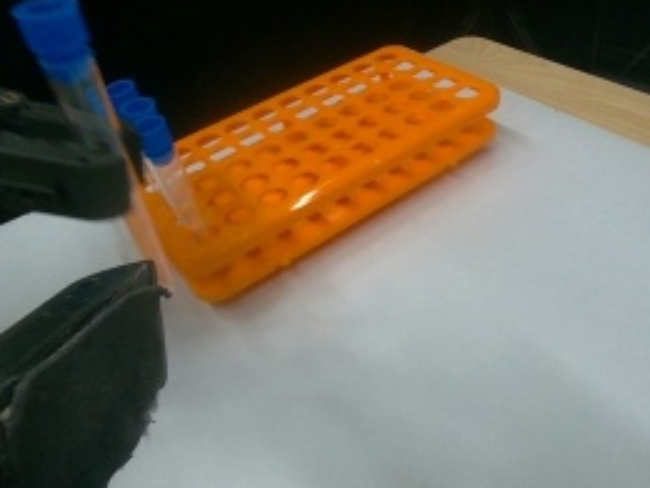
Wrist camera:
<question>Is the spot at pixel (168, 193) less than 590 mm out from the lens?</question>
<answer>Yes</answer>
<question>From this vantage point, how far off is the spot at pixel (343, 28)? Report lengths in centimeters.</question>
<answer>128.2</answer>
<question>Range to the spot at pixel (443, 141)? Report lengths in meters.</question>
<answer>0.371</answer>
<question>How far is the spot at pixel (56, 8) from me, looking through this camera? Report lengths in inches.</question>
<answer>6.1</answer>
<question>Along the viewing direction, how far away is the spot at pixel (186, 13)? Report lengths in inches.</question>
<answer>38.7</answer>
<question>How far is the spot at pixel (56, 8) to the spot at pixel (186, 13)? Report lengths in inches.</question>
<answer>35.9</answer>
